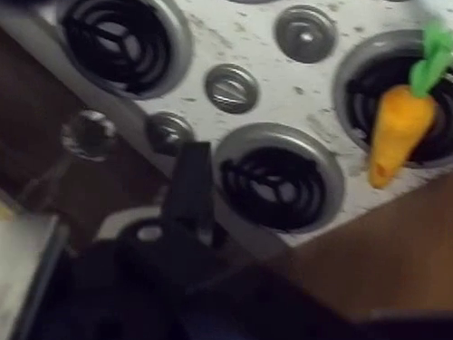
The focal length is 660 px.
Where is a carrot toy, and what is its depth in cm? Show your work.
Location: (407, 110)
Opposite edges: (386, 93), (433, 122)
Span in the image = √((433 - 386)² + (122 - 93)²) = 55 px
Real span ≈ 4.2 cm
Distance from the camera = focal length · real span / span in the image = 660 · 4.2 / 55 = 50.4 cm
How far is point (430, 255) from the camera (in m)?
0.489
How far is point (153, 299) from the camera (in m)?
0.099
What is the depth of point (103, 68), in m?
0.615
